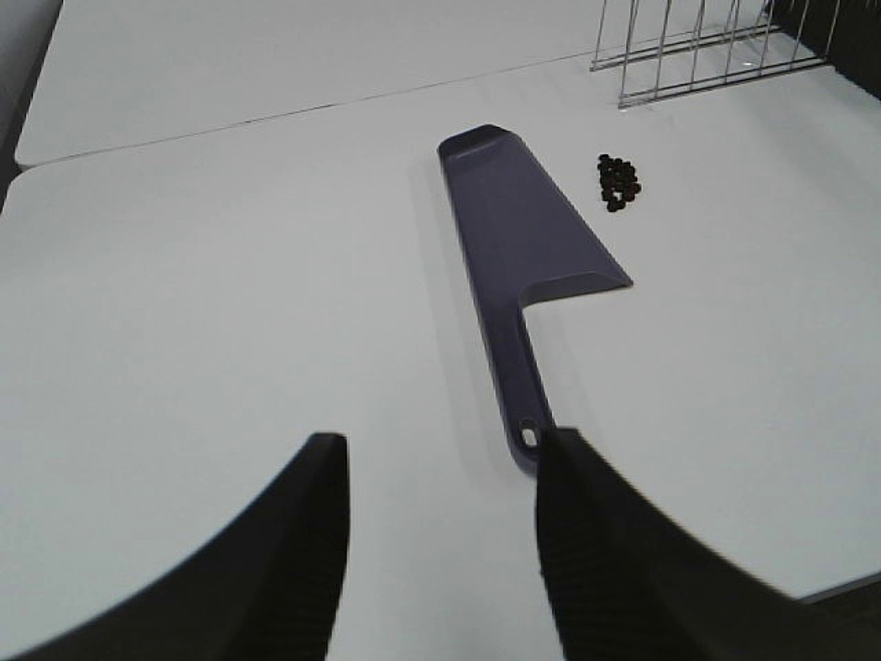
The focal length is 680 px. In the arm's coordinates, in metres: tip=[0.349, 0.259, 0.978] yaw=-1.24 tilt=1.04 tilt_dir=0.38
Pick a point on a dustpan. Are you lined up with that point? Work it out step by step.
Dustpan: at (523, 248)
Where the gripper would land if it went straight down: below the image
Offset right in the image ≈ 0.053 m
Offset up in the image ≈ 0.308 m
Image right, in the arm's axes = (cos(yaw), sin(yaw)) = (cos(-1.24), sin(-1.24)) = (0.325, -0.946)
Image up, in the arm's axes = (-sin(yaw), cos(yaw)) = (0.946, 0.325)
Move = offset right · image right + offset up · image up = 0.053 · (0.325, -0.946) + 0.308 · (0.946, 0.325) = (0.309, 0.050) m
New position = tip + move = (0.349, 0.259) + (0.309, 0.050) = (0.658, 0.309) m
Distance to move = √(0.309² + 0.050²) = 0.313 m
Lined up (within 0.02 m)? 0.313 ≥ 0.02, so no
